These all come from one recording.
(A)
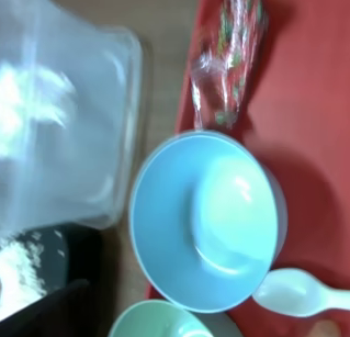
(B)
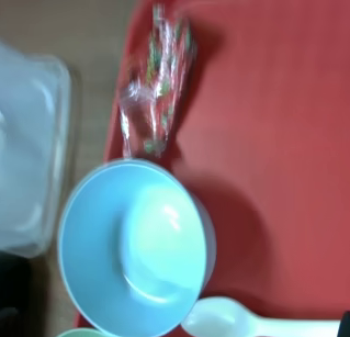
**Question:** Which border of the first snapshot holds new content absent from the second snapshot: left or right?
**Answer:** left

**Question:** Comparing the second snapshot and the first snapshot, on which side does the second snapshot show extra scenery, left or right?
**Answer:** right

